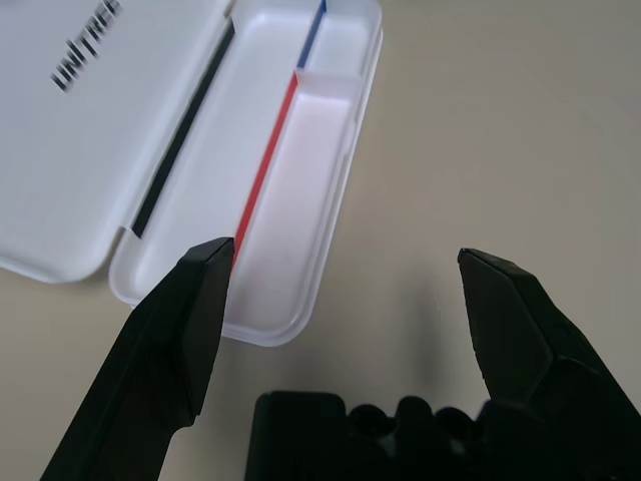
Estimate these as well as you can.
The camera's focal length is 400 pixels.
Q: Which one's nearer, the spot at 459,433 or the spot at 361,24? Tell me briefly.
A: I'd say the spot at 459,433.
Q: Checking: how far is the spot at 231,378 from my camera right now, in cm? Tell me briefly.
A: About 14.6 cm from the camera.
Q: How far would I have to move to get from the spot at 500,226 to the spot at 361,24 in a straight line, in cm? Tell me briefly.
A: roughly 12.4 cm
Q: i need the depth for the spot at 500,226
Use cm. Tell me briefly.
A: About 16.3 cm from the camera.
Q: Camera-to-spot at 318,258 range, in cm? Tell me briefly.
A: Maybe 16.1 cm.
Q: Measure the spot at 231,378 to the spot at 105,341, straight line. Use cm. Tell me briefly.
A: About 5.4 cm apart.
